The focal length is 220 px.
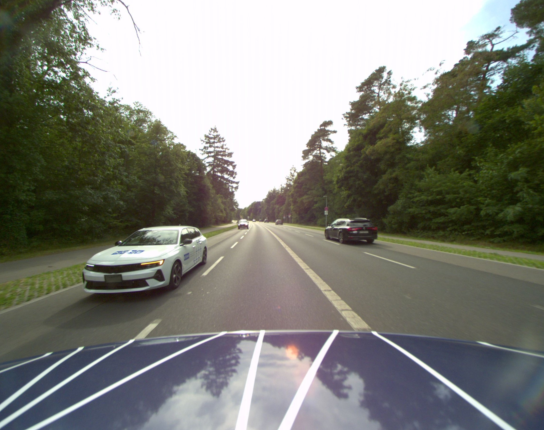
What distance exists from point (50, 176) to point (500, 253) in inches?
1113

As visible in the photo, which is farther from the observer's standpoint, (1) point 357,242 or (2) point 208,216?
(2) point 208,216

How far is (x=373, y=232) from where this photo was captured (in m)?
10.2

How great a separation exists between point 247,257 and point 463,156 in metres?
17.4

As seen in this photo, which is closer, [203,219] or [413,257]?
[413,257]

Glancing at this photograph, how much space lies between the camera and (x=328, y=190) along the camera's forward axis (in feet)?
179

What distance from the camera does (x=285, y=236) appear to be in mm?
20123

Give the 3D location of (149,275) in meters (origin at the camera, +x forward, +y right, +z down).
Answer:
(4.27, -2.51, 1.23)

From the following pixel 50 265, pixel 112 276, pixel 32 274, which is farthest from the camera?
pixel 50 265

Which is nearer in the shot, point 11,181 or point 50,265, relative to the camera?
point 50,265

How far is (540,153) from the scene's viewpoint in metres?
12.0

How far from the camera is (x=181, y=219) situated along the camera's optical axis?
3049 cm

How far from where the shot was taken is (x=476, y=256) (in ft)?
29.6

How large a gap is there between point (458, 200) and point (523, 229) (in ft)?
13.1

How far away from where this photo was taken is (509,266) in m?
7.04

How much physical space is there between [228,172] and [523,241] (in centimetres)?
5540

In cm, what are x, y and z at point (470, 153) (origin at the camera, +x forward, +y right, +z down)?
(1558, 1347, -413)

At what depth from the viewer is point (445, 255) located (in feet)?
30.2

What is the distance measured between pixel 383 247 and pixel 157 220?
2063cm

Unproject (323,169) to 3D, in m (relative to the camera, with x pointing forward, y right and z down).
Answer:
(56.12, 12.84, -11.32)

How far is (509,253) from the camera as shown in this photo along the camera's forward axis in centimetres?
1044

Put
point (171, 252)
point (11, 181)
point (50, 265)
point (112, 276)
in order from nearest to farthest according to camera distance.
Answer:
point (112, 276) → point (171, 252) → point (50, 265) → point (11, 181)

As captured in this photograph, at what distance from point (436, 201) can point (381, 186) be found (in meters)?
5.21
